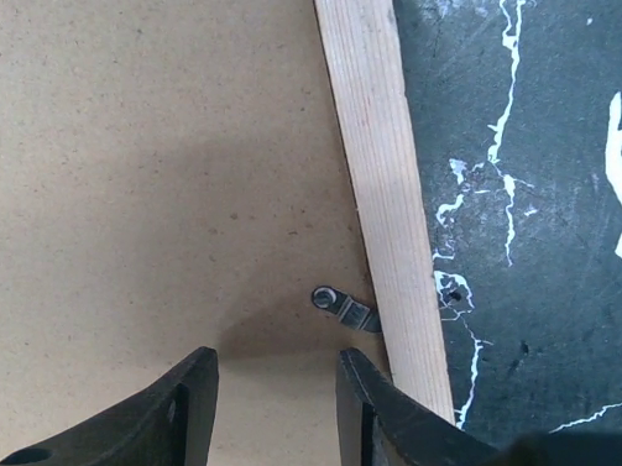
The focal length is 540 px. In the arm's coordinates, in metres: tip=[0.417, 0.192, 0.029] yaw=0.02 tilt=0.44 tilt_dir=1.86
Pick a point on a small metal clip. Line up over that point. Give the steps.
Small metal clip: pixel (360, 317)
Spot straight below the gripper: (275, 352)
Offset right in the picture ≈ 0.023 m
Offset up in the picture ≈ 0.013 m
Picture right, in the arm's axes = (cos(yaw), sin(yaw)) = (cos(0.02), sin(0.02)) = (1.000, 0.020)
Picture up, in the arm's axes = (-sin(yaw), cos(yaw)) = (-0.020, 1.000)
Move = offset right · picture right + offset up · picture up = 0.023 · (1.000, 0.020) + 0.013 · (-0.020, 1.000) = (0.023, 0.013) m
Target = tip + move = (0.417, 0.192) + (0.023, 0.013) = (0.440, 0.205) m
Length of the move = √(0.023² + 0.013²) = 0.026 m
Lined up to begin with (within 0.02 m)? 0.026 ≥ 0.02, so no
